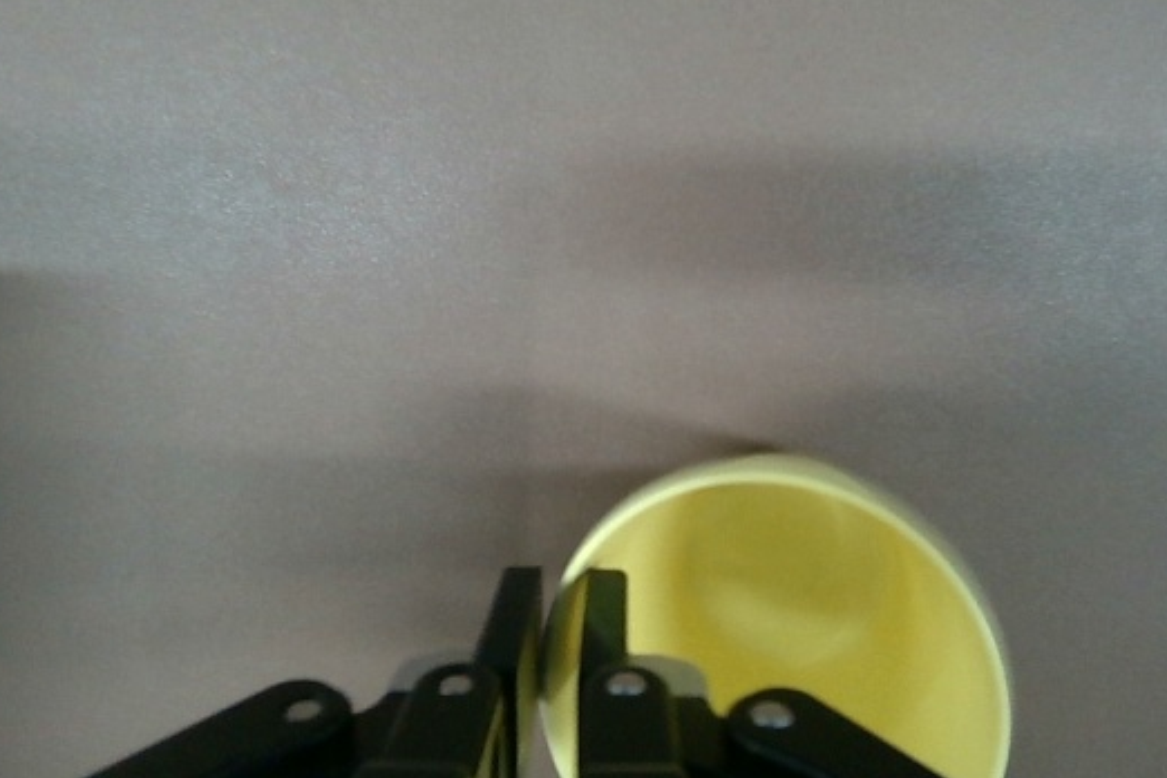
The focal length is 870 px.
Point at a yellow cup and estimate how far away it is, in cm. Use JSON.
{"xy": [781, 573], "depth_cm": 21.7}
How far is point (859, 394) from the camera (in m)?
0.22
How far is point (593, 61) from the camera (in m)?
0.21
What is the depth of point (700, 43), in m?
0.21
